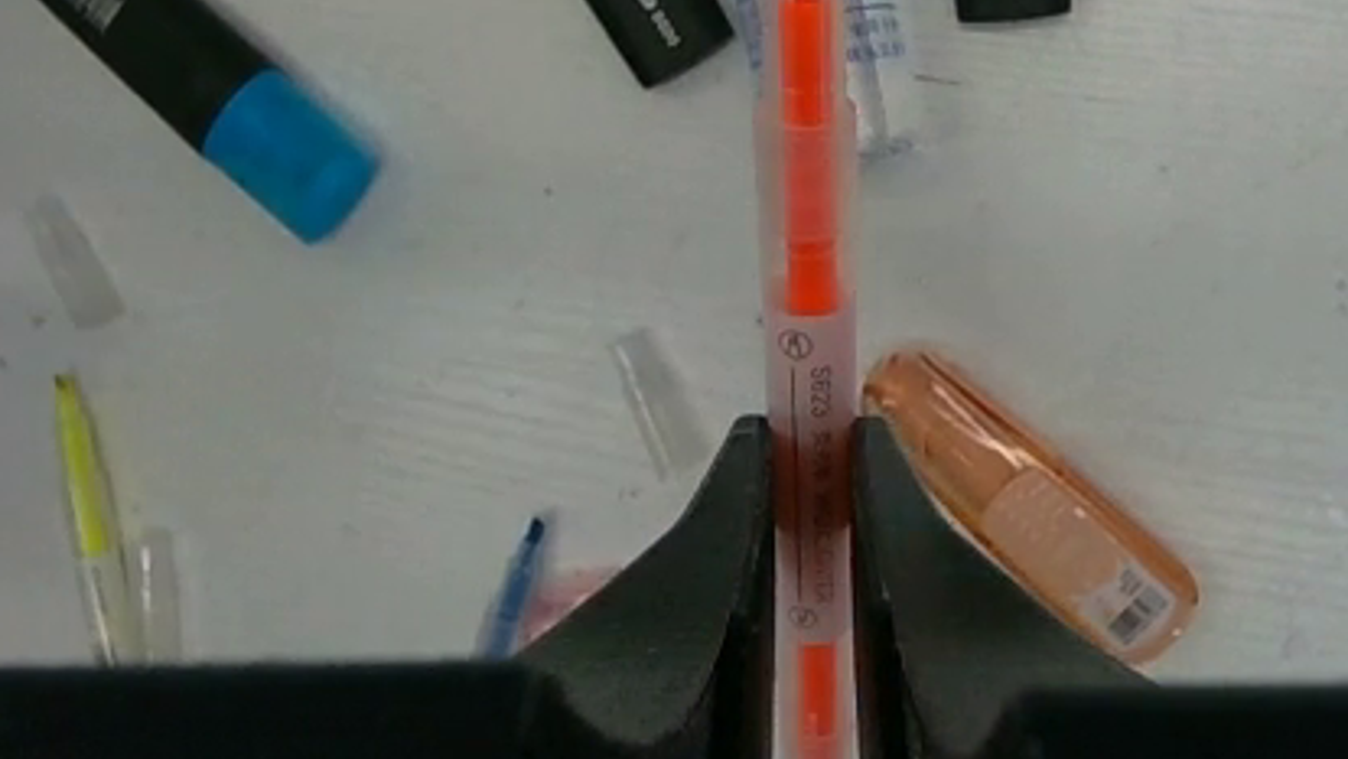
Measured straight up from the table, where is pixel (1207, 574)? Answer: 0.0 cm
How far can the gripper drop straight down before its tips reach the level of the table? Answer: 13.7 cm
